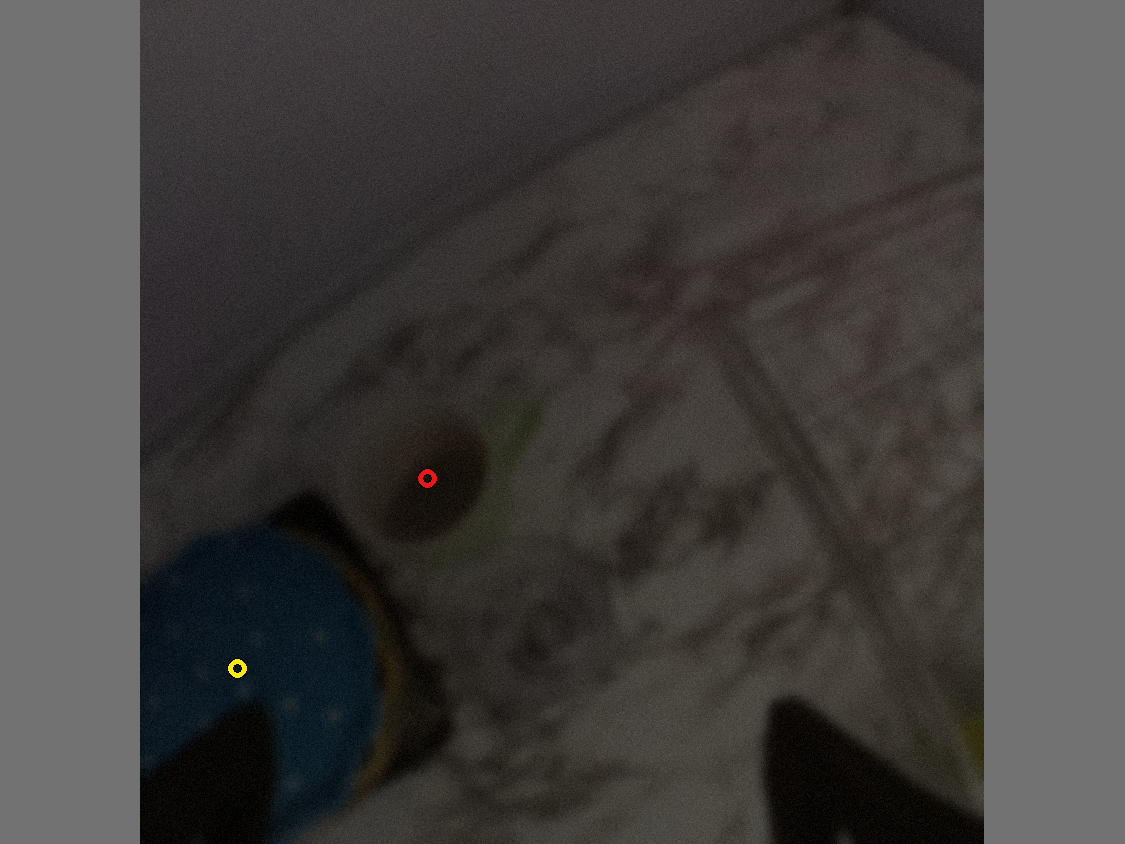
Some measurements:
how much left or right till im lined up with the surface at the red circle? left 0.052 metres
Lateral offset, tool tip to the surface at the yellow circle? left 0.169 metres
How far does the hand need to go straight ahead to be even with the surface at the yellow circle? approx. 0.167 metres
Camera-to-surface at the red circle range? approx. 0.347 metres
